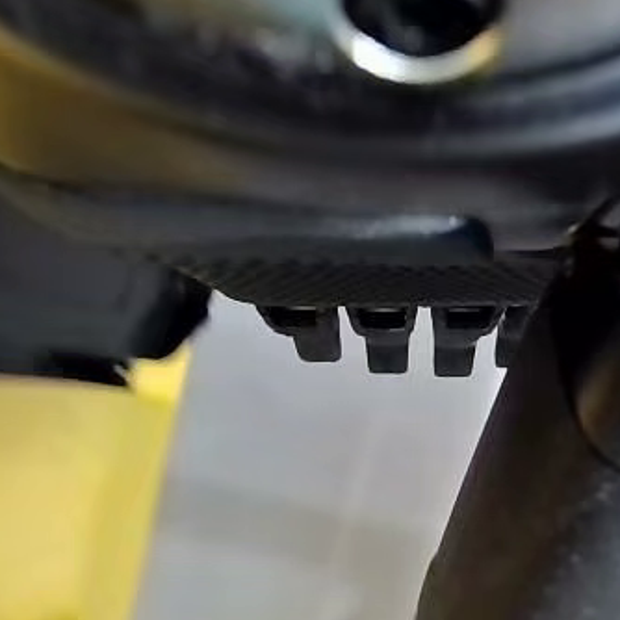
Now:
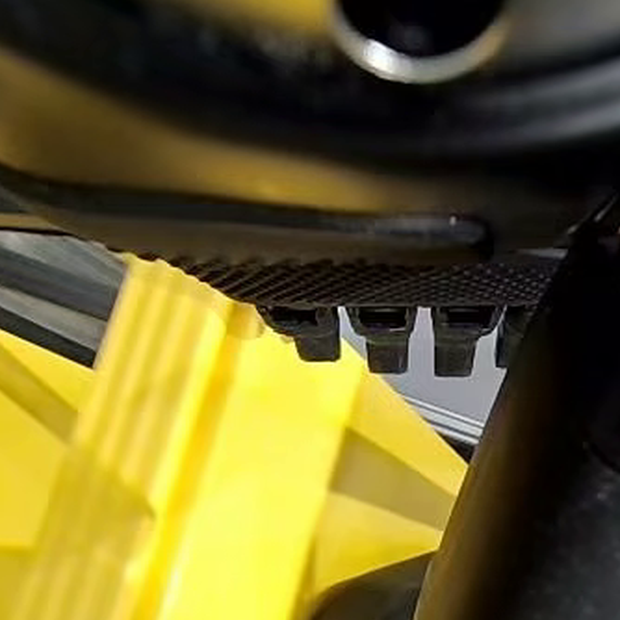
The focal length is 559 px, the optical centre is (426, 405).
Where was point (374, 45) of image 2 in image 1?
moved
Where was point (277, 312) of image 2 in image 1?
on the gripper
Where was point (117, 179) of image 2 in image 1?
on the gripper
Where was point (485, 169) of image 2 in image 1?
on the gripper
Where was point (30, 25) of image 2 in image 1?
on the gripper
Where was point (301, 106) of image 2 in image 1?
on the gripper
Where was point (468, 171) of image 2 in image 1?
on the gripper
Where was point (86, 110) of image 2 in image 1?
on the gripper
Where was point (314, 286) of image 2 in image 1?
on the gripper
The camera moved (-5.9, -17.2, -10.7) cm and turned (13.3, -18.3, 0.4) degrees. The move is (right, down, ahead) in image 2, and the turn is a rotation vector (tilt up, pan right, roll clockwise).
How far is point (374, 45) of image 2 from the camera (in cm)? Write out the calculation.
Same point in image 1: it moved, so can't triangulate
Depth ≈ 4.4 cm
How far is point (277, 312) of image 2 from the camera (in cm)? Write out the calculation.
Same point in image 1: it moves with the camera, so can't triangulate
Depth ≈ 12.9 cm
